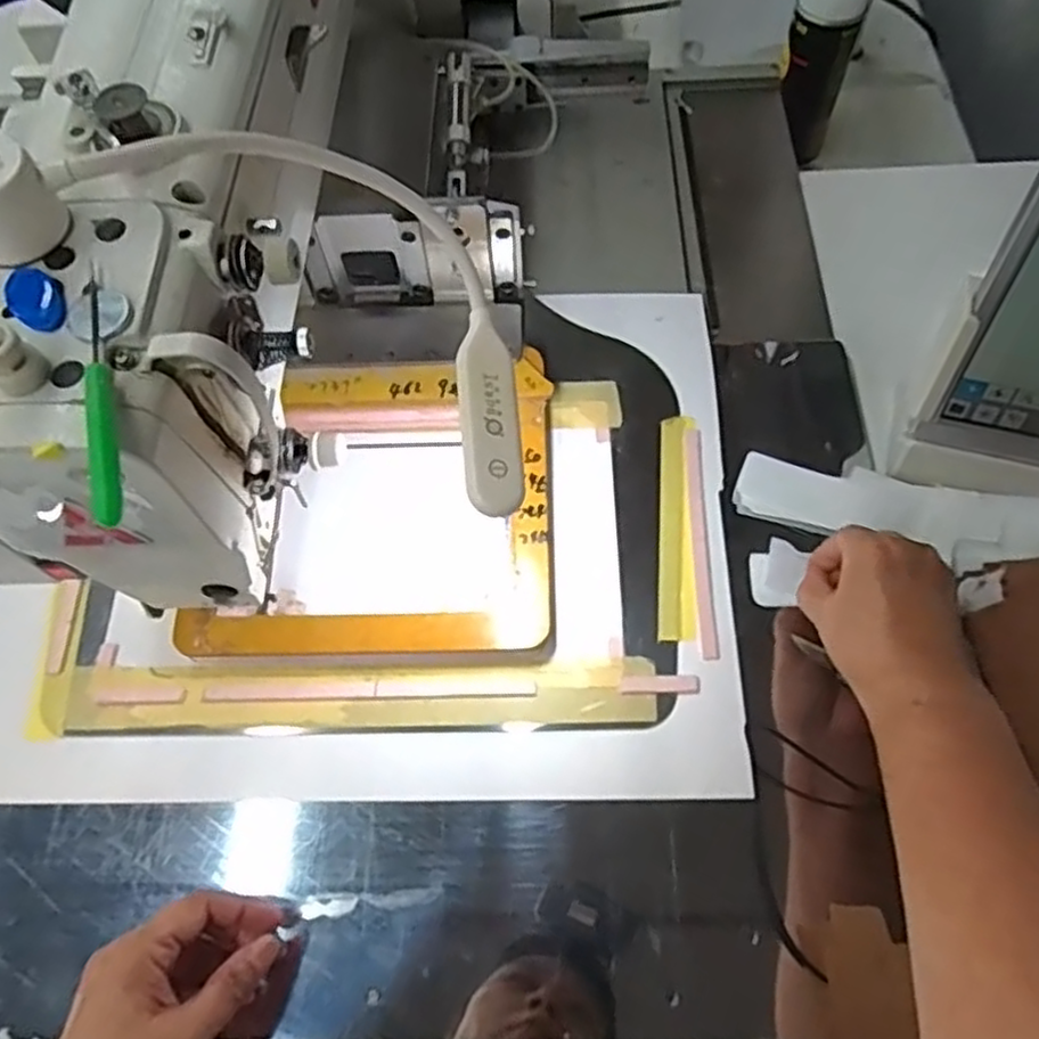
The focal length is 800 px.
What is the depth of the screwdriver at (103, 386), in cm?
29.0
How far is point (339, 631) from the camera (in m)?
0.54
